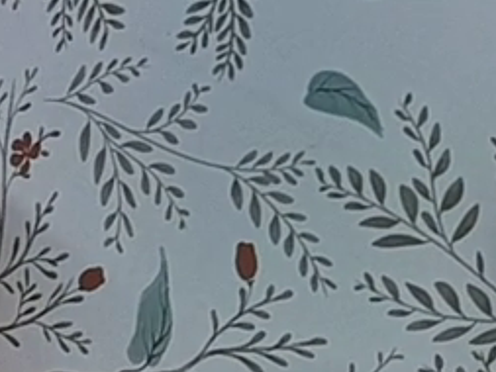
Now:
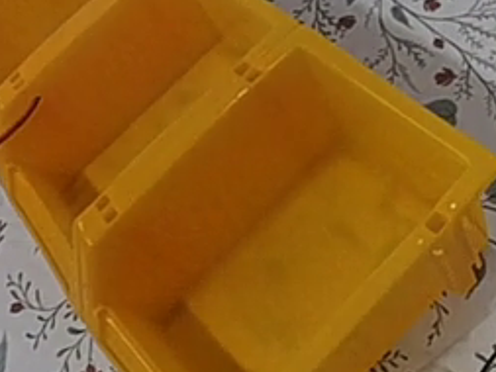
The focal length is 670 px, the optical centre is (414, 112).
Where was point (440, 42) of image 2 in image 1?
out of view
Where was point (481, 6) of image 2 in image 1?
out of view
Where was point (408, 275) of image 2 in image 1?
out of view
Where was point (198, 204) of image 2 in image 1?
out of view
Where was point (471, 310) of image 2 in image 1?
out of view
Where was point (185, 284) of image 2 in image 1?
out of view
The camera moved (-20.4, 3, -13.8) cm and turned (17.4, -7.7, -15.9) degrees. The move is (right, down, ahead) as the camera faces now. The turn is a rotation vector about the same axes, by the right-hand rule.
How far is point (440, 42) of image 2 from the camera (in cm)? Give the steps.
In image 1: out of view, so can't triangulate
Depth: about 38.2 cm
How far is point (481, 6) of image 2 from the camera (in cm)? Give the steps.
In image 1: out of view, so can't triangulate
Depth: about 39.1 cm
